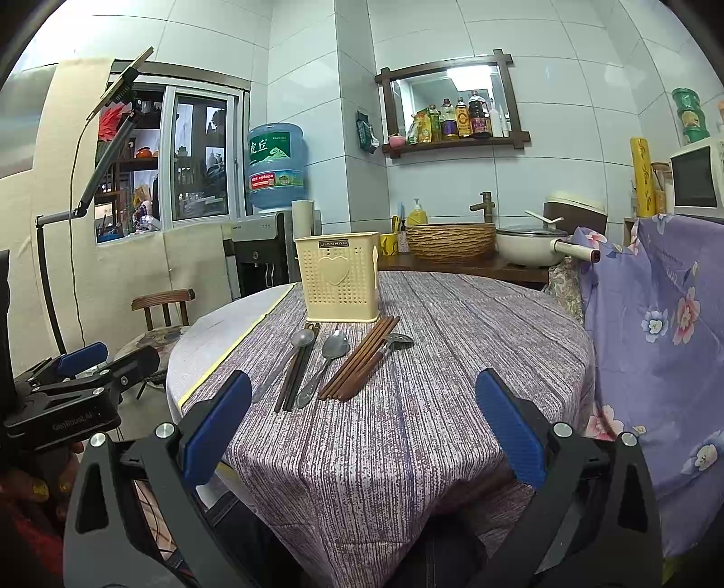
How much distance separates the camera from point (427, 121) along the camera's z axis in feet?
3.82

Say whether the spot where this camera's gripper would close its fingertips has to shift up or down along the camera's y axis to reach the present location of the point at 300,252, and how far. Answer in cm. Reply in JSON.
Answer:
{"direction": "up", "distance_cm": 10.6}

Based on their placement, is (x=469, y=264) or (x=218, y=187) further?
(x=218, y=187)

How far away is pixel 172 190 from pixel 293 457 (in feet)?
3.94

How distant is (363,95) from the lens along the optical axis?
1.18 metres

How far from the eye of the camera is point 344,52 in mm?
1007

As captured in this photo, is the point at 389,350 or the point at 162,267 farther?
the point at 162,267

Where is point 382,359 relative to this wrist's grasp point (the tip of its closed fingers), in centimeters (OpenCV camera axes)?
(2.4, 5.1, 22.7)

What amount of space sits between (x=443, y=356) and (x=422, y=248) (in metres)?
0.74

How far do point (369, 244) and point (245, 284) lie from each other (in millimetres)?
944

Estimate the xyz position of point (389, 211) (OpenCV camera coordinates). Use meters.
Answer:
(0.148, -0.441, 1.484)

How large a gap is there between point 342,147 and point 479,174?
67.0cm

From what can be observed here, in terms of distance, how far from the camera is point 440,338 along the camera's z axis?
401 millimetres

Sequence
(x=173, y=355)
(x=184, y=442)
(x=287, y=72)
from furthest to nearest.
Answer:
(x=287, y=72), (x=173, y=355), (x=184, y=442)

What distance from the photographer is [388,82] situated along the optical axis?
1238 mm

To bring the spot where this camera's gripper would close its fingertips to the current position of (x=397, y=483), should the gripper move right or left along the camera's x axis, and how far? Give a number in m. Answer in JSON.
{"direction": "right", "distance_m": 0.024}

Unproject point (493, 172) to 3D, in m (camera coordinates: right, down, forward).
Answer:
(0.637, -0.584, 1.158)

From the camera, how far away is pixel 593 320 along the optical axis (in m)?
0.61

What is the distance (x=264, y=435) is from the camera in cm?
21.9

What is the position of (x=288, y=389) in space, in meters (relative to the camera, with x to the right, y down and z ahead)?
(-0.083, 0.110, 0.293)

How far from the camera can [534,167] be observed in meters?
1.05

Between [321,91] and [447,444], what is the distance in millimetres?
1407

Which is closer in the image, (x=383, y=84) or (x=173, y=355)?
(x=173, y=355)

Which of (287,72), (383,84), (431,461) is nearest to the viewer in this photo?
(431,461)

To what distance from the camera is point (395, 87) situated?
125.6 cm

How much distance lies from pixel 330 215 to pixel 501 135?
0.89 meters

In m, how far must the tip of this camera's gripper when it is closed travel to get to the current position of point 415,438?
0.12
